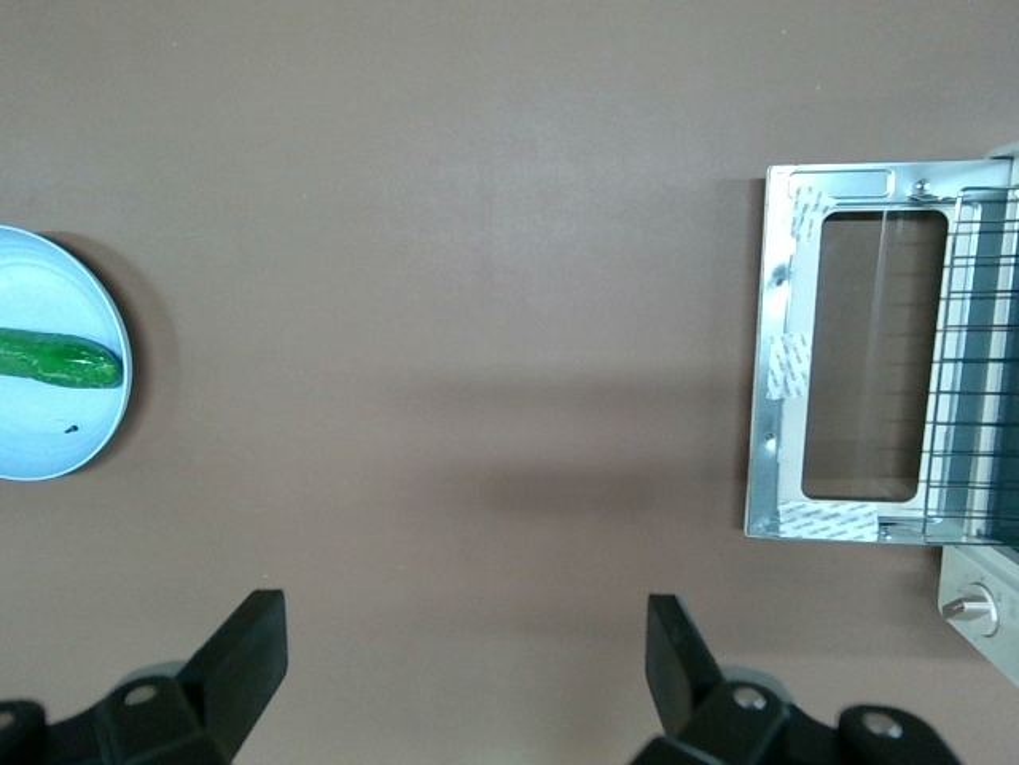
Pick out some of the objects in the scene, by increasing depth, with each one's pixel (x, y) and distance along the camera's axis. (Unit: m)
- silver toaster oven: [886, 380]; 0.505 m
- green pepper: [54, 359]; 0.522 m
- light blue plate: [46, 431]; 0.568 m

